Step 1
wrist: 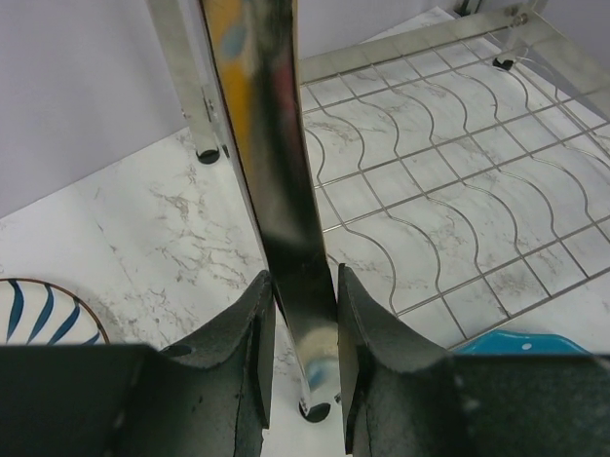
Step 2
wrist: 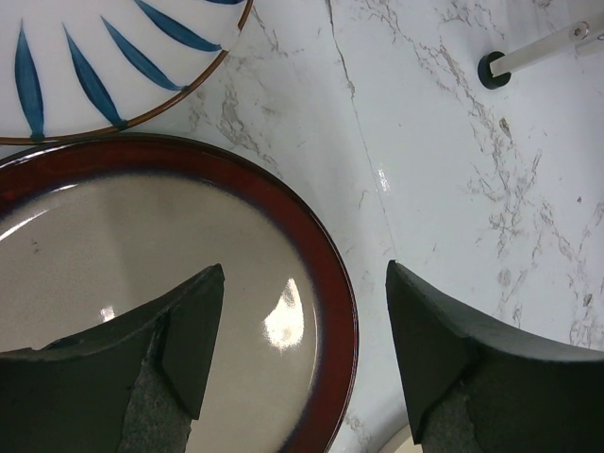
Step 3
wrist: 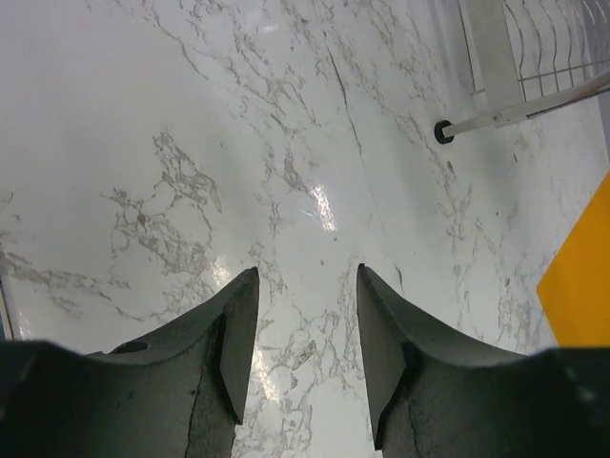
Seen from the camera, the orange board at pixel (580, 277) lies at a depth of 53.6 cm.
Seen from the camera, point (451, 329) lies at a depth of 8.6 cm.
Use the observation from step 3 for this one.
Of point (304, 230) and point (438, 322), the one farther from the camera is point (304, 230).
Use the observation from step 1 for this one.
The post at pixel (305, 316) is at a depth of 13.3 cm.
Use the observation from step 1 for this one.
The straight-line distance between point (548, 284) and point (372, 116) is 24.4 cm.
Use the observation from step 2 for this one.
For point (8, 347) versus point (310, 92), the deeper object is point (310, 92).
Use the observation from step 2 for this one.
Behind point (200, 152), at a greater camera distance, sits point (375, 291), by 6.1 cm.
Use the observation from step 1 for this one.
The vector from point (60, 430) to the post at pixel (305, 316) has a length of 10.6 cm.
